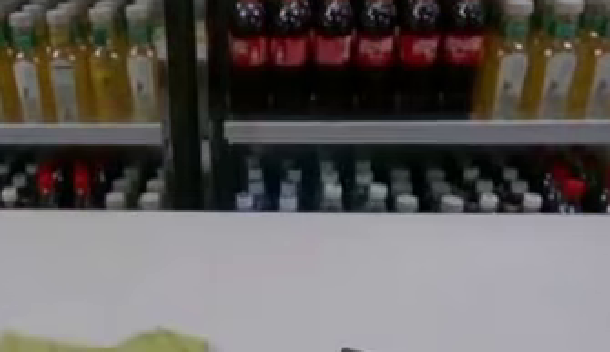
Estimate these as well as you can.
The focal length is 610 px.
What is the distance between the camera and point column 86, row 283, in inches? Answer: Maybe 18.6 in.
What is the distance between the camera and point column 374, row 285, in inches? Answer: Maybe 19.4 in.
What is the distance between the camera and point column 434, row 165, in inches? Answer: Maybe 51.9 in.
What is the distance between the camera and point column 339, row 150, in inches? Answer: Maybe 51.1 in.
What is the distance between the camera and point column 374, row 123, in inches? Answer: Maybe 42.4 in.
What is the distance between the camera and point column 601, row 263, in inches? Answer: Maybe 21.2 in.
